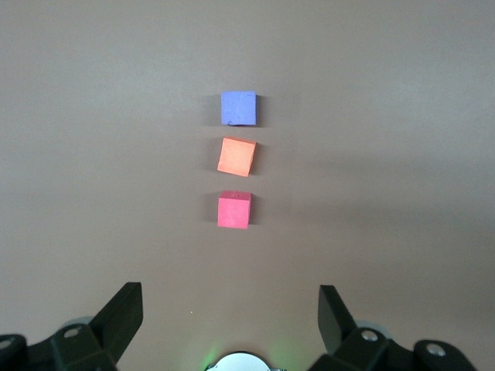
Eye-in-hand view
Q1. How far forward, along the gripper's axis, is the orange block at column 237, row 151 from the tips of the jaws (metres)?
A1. 0.409 metres.

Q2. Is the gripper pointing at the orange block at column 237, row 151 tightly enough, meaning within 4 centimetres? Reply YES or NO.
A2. NO.

